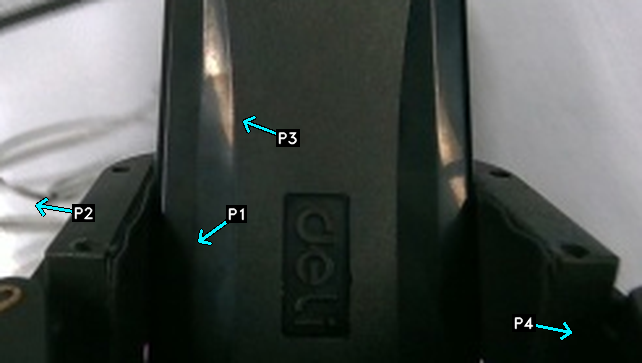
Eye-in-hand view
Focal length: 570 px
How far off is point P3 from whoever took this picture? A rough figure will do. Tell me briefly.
It's roughly 8 cm from the lens.
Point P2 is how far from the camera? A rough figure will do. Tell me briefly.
Its depth is about 11 cm.
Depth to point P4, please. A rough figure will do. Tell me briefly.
Close to 7 cm.
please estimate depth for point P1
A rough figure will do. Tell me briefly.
8 cm from the camera.
